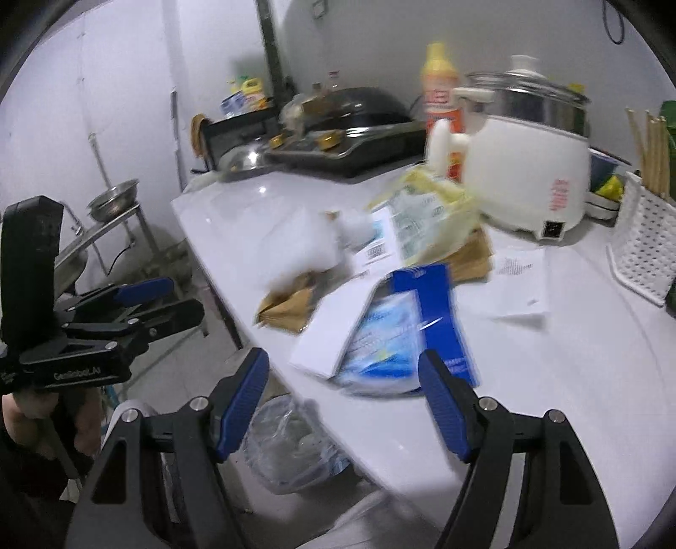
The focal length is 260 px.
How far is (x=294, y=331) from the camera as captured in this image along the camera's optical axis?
0.647 ft

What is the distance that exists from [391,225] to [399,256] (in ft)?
0.156

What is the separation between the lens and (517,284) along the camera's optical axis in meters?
0.194

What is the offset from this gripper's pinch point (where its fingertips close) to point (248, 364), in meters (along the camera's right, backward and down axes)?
(-0.039, 0.033, -0.003)

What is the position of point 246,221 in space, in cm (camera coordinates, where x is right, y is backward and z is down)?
(-15.5, -39.0, -9.8)

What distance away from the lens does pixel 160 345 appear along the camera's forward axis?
1.170 m

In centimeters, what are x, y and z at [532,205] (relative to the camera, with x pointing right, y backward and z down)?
(20.1, -21.3, -8.2)

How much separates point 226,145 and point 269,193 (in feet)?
2.870

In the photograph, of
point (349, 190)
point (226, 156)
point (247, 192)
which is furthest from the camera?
point (226, 156)

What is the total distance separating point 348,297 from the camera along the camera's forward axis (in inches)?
7.32

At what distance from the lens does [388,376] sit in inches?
5.47

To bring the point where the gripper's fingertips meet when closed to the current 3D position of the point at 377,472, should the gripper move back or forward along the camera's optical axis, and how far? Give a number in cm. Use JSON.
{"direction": "back", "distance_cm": 1.9}

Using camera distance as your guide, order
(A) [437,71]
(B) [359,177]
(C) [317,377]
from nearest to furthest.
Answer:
(C) [317,377], (A) [437,71], (B) [359,177]

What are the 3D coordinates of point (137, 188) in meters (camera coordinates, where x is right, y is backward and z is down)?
(-1.227, -1.114, -0.566)

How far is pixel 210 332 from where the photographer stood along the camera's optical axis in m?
1.214

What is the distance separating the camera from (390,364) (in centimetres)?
14.4

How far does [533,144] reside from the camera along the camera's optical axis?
17.8 cm

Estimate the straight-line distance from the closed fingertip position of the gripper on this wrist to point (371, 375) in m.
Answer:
0.026

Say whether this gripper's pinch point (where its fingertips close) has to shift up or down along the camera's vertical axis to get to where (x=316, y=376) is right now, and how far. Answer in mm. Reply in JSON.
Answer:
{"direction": "down", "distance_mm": 26}

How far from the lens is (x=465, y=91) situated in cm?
20.2

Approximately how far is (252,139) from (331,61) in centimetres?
47.5

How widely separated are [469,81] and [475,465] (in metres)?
0.354

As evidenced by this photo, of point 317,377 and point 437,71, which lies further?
point 437,71

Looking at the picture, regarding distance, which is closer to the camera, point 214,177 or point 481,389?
point 481,389

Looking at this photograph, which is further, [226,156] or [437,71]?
[226,156]

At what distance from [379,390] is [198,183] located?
0.831m

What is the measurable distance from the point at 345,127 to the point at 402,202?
37.7 cm
